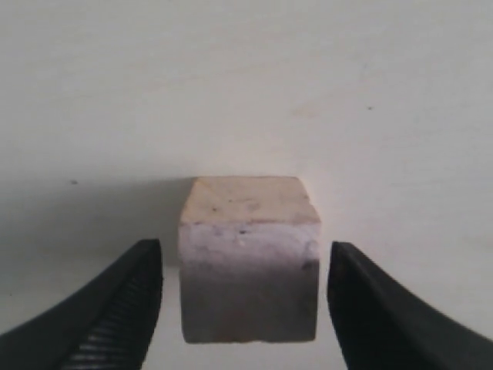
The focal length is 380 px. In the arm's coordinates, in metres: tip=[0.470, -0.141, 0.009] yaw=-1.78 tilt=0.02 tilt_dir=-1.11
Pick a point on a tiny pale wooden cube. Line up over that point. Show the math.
Tiny pale wooden cube: at (251, 258)
Where the gripper would land: (250, 268)
Gap right in the image ≈ 0.000 m
Gap up in the image ≈ 0.011 m
Image right, in the arm's axes = (cos(yaw), sin(yaw)) = (cos(-1.78), sin(-1.78)) = (-0.208, -0.978)
Image up, in the arm's axes = (-sin(yaw), cos(yaw)) = (0.978, -0.208)
Move = gap right × image right + gap up × image up = 0.000 × (-0.208, -0.978) + 0.011 × (0.978, -0.208) = (0.011, -0.002) m
Target = tip + move = (0.470, -0.141) + (0.011, -0.002) = (0.481, -0.143) m
Length of the move = √(0.011² + (-0.002)²) = 0.011 m
Lined up to begin with (within 0.02 m)? 0.011 < 0.02, so yes
